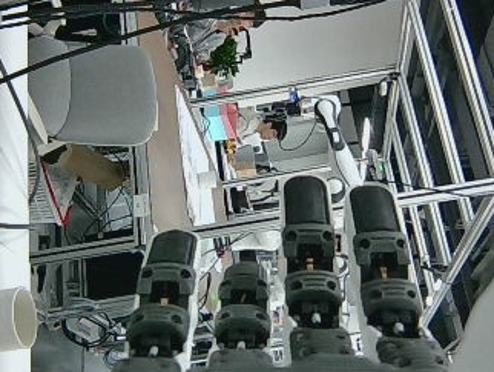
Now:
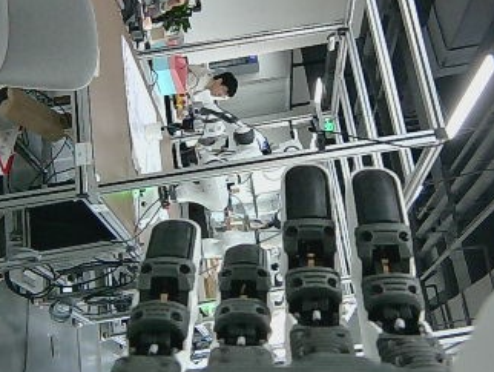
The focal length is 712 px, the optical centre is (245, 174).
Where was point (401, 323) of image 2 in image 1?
on the gripper
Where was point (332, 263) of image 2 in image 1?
on the gripper
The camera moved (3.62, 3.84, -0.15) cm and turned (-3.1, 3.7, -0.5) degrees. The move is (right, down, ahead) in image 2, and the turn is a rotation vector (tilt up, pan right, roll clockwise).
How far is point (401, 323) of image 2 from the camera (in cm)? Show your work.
Match in image 1: it moves with the camera, so can't triangulate
Estimated depth ≈ 21.9 cm
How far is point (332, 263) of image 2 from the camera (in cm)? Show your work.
Match in image 1: it moves with the camera, so can't triangulate
Estimated depth ≈ 22.6 cm
